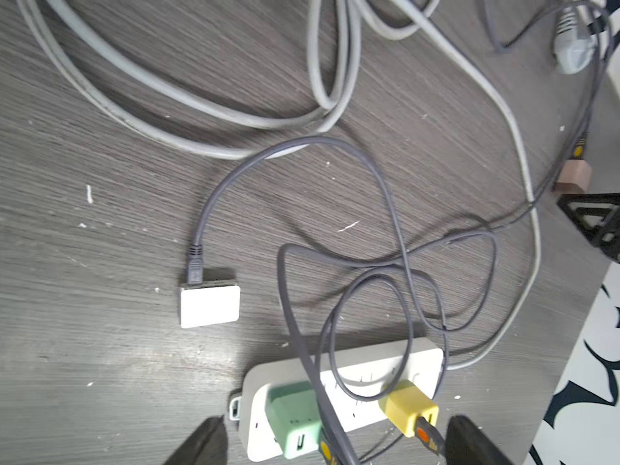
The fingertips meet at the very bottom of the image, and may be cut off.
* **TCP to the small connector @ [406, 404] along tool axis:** 0.147 meters
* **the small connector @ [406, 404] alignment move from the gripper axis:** Right 0.074 meters, down 0.162 meters
